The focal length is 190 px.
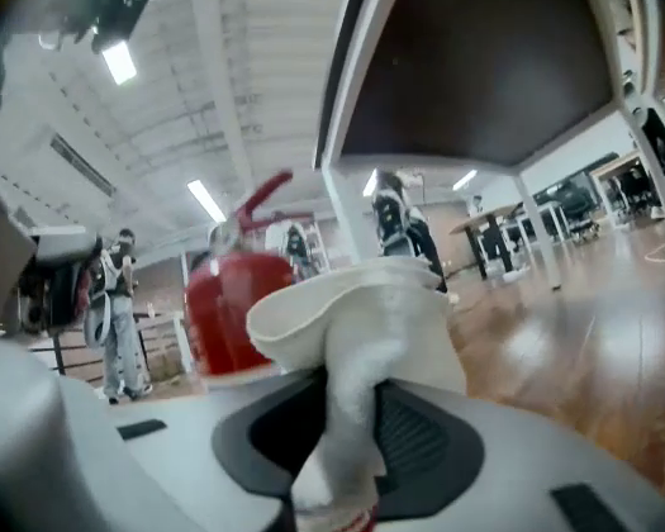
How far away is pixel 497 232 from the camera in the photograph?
63.55 inches

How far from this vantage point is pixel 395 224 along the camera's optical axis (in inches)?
59.62

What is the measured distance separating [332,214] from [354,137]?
3.834m

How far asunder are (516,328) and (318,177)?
12.750ft

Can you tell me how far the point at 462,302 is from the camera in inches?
50.51

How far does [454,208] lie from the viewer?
452.5 cm

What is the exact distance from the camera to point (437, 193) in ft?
13.978

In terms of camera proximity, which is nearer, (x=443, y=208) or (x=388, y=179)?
(x=388, y=179)

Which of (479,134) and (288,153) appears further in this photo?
(288,153)

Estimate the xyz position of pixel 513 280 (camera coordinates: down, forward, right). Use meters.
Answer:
(0.102, 1.154, 1.458)

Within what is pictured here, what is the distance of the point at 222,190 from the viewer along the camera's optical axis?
10.630 ft

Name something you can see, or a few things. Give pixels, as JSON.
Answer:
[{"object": "extinguisher", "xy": [226, 310]}, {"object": "cloth", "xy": [356, 324]}]

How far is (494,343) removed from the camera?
500 millimetres

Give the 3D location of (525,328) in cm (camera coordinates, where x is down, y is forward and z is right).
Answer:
(22.2, 47.2, 69.3)

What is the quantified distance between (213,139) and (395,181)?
255.2 cm

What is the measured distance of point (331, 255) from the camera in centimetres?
400.7

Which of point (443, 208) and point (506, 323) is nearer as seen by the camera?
point (506, 323)

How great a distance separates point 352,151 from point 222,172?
128.72 inches
